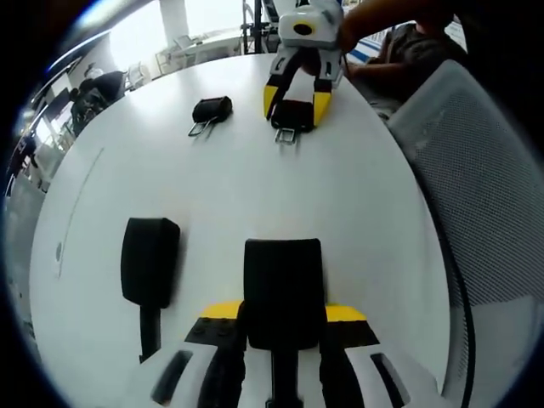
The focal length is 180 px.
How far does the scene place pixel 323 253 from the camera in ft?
0.454

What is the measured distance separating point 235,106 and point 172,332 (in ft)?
0.970

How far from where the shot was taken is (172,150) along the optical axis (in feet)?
0.639

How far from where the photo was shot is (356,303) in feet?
0.394

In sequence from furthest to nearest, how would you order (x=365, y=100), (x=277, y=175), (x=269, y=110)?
(x=365, y=100), (x=269, y=110), (x=277, y=175)

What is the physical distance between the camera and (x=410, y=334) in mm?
103

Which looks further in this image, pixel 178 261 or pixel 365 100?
pixel 365 100

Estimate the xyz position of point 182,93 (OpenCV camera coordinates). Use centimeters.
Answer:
(-21.7, -27.6, 28.6)

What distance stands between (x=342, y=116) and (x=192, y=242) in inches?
9.97

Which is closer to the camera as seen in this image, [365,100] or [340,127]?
[340,127]

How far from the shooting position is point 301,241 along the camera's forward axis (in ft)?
0.355

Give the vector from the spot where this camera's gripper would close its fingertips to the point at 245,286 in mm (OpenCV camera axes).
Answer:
(-24, -17, -14)

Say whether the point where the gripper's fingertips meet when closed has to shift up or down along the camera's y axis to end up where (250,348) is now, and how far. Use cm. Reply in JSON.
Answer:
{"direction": "down", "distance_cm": 3.9}

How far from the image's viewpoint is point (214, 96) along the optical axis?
0.847 feet

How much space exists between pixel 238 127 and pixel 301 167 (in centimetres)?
10.4

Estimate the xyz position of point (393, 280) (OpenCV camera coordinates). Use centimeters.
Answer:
(9.8, 5.5, 12.6)

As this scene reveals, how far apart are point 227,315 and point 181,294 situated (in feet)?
0.223

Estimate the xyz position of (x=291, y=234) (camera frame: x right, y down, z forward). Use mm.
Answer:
(10, 14, 146)

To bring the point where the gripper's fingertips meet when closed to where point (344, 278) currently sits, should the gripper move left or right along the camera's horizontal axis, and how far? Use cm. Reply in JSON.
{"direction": "right", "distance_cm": 4.7}

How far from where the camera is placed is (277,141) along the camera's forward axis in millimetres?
194

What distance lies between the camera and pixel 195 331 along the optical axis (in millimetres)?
65

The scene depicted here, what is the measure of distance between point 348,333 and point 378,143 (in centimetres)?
22.4

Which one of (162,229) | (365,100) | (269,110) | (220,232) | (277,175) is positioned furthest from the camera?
(365,100)

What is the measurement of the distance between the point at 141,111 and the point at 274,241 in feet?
1.456

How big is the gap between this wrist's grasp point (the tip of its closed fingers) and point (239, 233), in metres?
0.066

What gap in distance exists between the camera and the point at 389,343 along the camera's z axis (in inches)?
4.01

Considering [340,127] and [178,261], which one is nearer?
[178,261]
